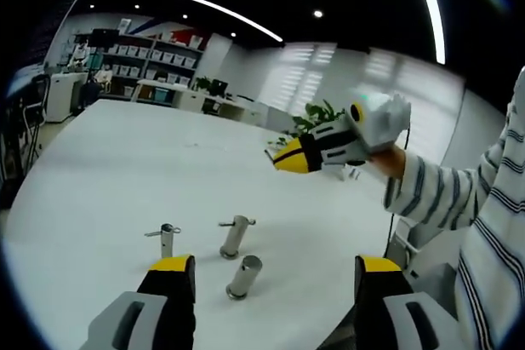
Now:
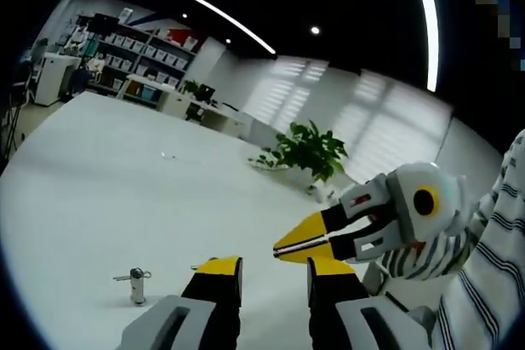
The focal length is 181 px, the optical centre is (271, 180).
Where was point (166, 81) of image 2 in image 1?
[177, 81]
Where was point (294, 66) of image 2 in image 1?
[303, 52]
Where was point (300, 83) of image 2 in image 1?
[311, 67]
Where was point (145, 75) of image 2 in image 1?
[155, 78]
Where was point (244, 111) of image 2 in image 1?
[260, 101]
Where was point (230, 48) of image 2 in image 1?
[236, 41]
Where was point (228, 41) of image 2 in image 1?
[233, 35]
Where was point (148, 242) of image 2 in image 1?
[177, 214]
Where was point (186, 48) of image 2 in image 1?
[192, 47]
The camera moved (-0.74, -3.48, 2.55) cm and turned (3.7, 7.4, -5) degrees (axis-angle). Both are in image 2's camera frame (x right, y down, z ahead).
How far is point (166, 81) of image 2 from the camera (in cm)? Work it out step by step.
Same point in image 1: (177, 81)
Lens distortion: too large to triangulate
Estimated depth ≈ 369.9 cm
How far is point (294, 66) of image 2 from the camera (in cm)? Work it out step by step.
Same point in image 1: (303, 52)
Lens distortion: too large to triangulate
Estimated depth ≈ 334.3 cm
